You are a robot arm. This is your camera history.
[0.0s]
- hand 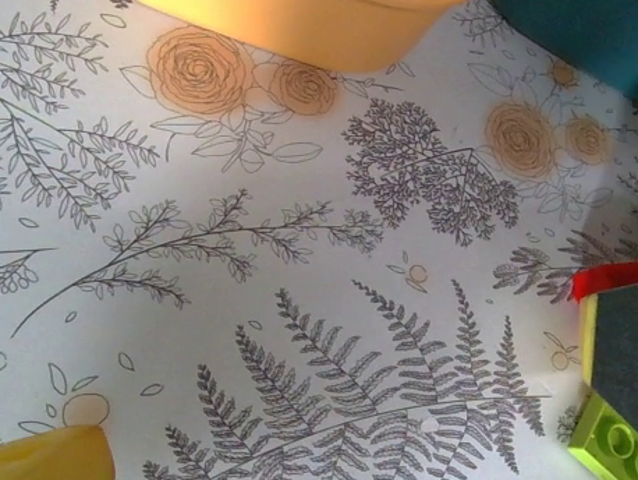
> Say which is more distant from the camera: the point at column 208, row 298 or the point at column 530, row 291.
The farther one is the point at column 530, row 291.
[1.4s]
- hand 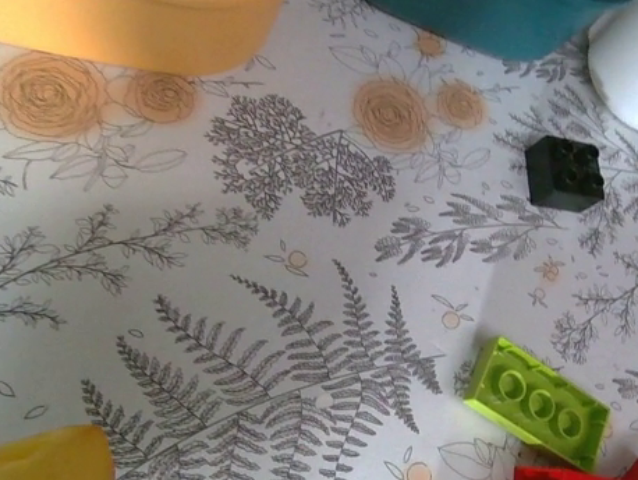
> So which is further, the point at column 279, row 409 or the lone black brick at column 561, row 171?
The lone black brick at column 561, row 171 is farther.
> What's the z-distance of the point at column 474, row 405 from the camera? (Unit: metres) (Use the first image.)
Estimated at 0.205 m.
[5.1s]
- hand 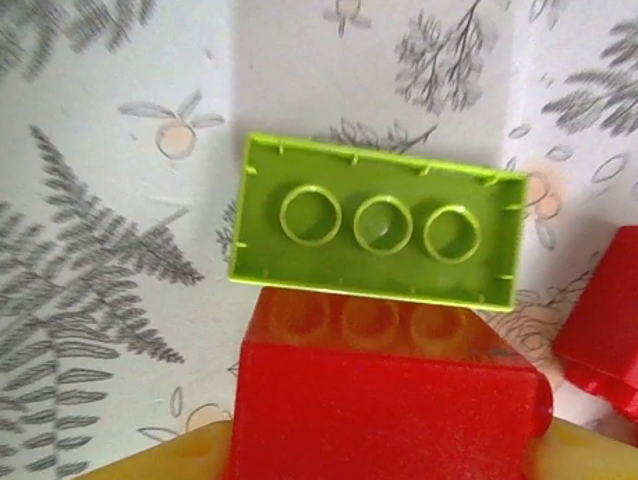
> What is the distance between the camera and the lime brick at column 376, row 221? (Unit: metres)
Looks like 0.121 m.
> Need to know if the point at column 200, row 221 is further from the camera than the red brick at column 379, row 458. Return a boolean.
true
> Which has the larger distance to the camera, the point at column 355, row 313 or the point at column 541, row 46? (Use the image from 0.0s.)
The point at column 541, row 46 sits farther back.
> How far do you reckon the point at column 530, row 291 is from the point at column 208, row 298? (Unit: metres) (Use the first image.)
About 0.134 m, straight-line.
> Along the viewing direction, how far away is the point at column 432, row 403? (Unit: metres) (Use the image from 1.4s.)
0.222 m, roughly.
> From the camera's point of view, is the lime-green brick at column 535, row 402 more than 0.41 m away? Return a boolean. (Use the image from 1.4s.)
false
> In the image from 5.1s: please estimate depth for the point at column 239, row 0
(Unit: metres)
0.130 m, roughly.
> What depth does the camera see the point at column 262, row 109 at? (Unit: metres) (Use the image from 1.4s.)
Depth: 0.247 m.
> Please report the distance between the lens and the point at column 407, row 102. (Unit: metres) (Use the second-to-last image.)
Around 0.272 m.
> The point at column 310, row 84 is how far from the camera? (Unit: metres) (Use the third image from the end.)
0.229 m or so.
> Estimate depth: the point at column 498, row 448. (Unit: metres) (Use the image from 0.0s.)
About 0.202 m.
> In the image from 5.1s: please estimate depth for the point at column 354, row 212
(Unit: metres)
It's roughly 0.120 m from the lens.
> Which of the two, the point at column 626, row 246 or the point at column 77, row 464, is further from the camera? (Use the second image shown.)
I think the point at column 626, row 246.
